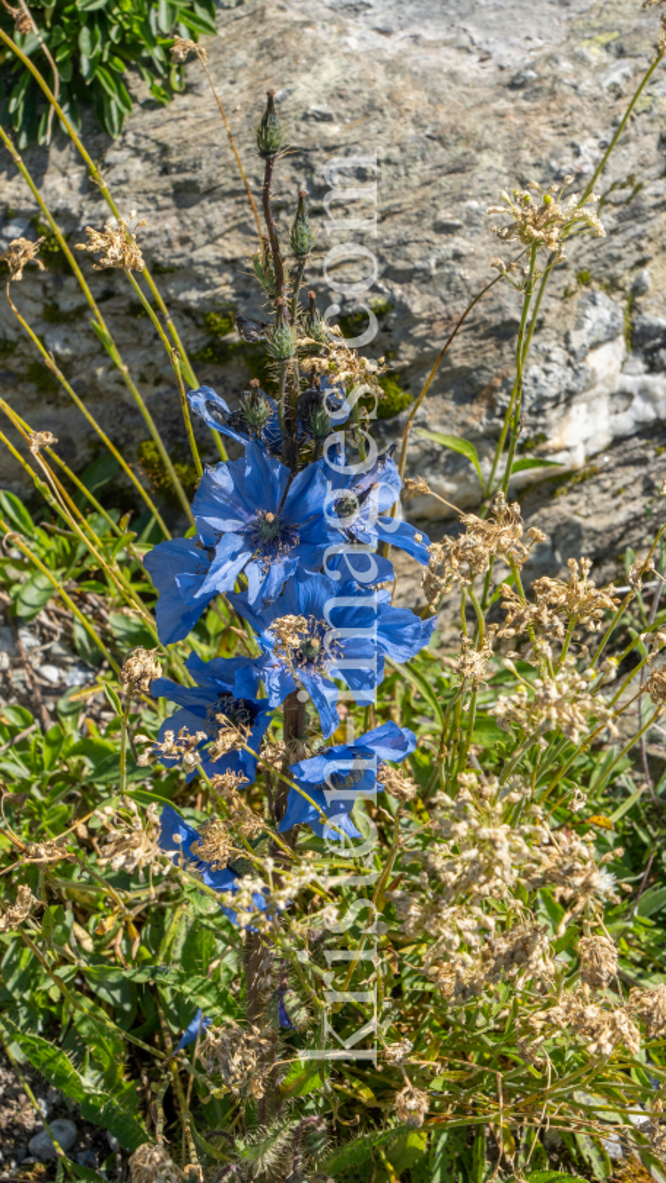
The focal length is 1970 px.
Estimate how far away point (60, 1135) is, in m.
1.135
